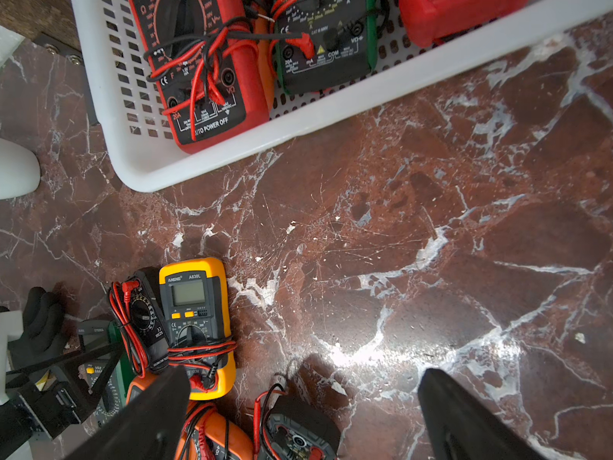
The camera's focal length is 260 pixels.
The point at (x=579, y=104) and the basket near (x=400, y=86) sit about 6.1 inches from each other.
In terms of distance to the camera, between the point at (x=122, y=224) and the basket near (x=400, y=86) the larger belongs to the point at (x=122, y=224).
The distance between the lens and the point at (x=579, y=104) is 7.2 inches.
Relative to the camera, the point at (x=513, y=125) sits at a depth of 7.7 inches.
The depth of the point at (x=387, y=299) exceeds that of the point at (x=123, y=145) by 1.6 inches.
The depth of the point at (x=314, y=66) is 8.0 inches.
